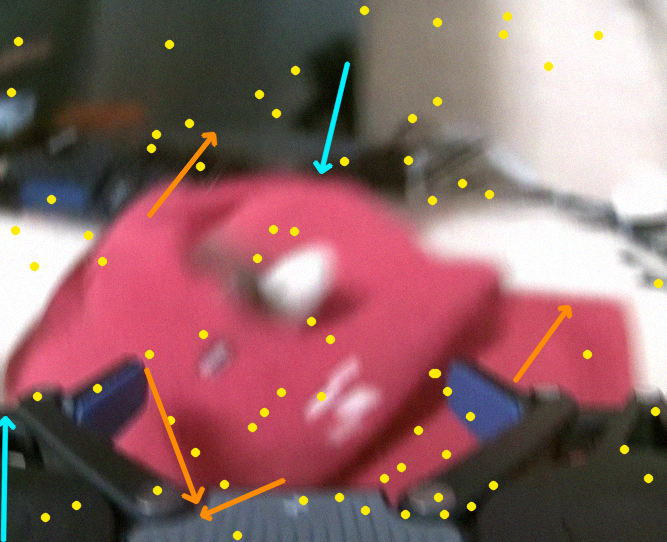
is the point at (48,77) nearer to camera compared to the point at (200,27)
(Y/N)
N
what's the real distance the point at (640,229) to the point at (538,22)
Approximately 24.9 cm.
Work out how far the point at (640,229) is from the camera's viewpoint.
41.3 cm from the camera.
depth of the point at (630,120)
About 41.0 cm from the camera.
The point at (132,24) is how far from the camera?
Depth: 43.3 cm.
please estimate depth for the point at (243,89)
It's about 41.7 cm away.
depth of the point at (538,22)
Maybe 41.6 cm.
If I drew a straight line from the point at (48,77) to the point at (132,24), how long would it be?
Around 20.6 cm.
